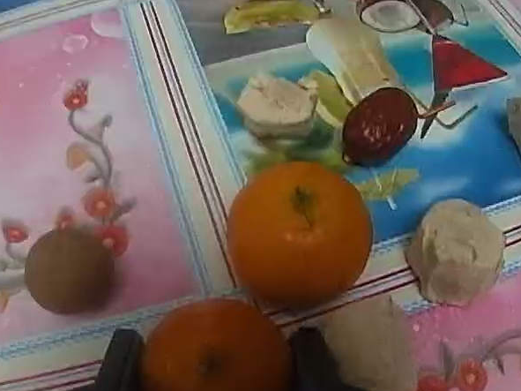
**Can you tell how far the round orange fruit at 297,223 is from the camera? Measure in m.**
It's roughly 0.117 m from the lens.

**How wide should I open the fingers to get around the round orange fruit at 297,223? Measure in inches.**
About 1.3 in across.

